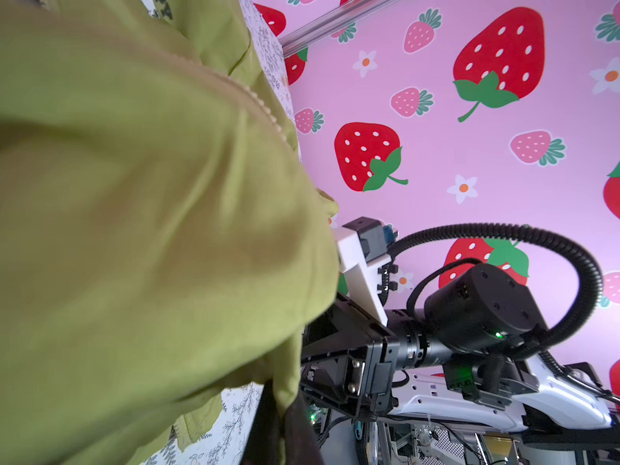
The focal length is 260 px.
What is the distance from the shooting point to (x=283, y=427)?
0.209 ft

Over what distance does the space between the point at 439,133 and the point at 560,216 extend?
0.965ft

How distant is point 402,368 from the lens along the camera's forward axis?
227 mm

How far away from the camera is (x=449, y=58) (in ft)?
2.136

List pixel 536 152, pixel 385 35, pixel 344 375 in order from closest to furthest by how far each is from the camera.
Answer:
pixel 344 375 → pixel 536 152 → pixel 385 35

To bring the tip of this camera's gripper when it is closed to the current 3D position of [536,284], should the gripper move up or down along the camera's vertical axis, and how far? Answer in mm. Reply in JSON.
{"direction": "down", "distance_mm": 54}

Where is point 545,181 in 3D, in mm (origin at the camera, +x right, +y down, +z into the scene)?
(493, -100, 615)

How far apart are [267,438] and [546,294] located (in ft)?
2.557

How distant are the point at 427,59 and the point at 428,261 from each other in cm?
45.4

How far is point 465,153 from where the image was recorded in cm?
65.4

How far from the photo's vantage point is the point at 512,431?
322 mm

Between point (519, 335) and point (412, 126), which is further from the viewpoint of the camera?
point (412, 126)

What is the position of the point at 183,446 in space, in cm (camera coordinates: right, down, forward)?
(-10.5, 16.5, 19.7)

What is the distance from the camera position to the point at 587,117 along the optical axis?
1.933 ft

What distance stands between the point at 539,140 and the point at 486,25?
257mm

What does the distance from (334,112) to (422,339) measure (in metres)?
0.640

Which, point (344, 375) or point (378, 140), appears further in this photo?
point (378, 140)

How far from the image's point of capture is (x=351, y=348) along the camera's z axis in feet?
0.650

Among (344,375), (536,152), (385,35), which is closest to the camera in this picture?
(344,375)

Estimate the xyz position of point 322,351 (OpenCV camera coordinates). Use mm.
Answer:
(9, 91, 210)

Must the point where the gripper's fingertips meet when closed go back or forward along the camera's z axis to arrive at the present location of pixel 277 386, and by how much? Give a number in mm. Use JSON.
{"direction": "back", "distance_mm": 20}

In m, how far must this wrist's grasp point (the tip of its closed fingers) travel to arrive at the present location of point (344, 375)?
0.125

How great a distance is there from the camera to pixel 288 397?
0.070 metres

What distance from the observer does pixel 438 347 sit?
233 millimetres

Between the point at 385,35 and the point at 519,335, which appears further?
the point at 385,35

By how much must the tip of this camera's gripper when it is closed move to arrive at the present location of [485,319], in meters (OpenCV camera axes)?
(0.138, 0.005, 0.112)

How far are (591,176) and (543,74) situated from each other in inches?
8.57
